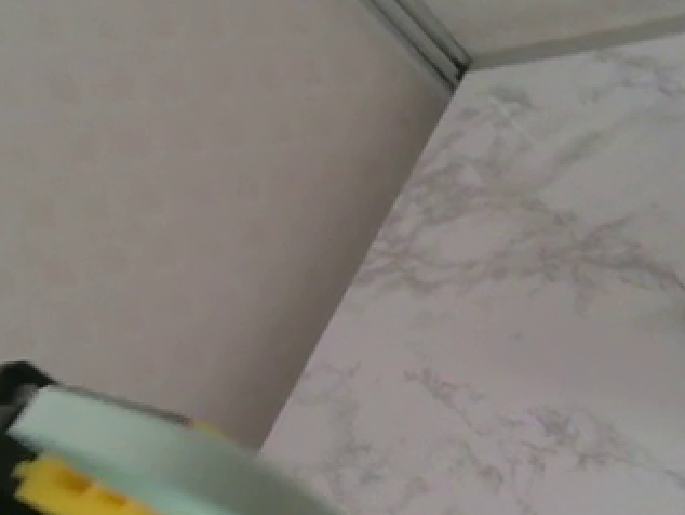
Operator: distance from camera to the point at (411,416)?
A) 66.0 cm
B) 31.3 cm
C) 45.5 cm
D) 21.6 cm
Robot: A)
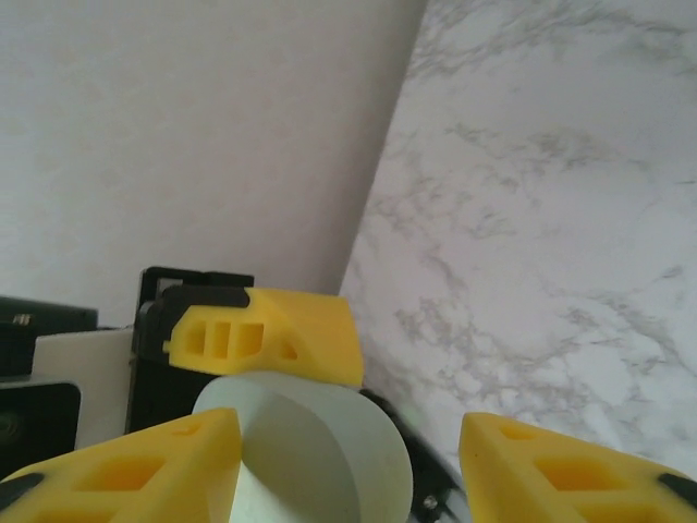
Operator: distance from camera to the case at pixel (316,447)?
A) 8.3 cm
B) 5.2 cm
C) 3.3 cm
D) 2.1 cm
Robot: A)
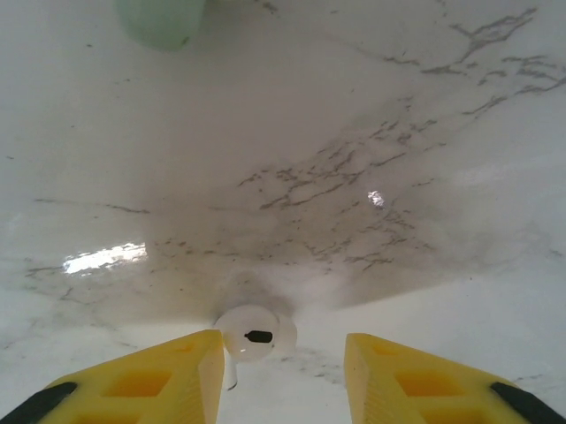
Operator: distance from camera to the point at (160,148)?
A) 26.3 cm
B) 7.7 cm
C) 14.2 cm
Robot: B)
